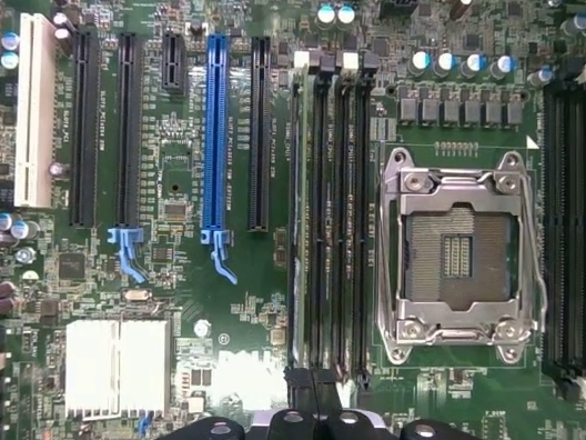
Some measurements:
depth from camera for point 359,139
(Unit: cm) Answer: 20.9 centimetres
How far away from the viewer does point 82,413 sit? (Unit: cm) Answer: 19.4 centimetres
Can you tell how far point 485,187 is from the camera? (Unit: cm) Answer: 21.0 centimetres
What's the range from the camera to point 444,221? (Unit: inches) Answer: 8.2 inches
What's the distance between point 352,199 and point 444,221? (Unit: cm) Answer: 4.5 centimetres
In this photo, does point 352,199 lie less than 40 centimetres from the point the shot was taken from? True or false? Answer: True
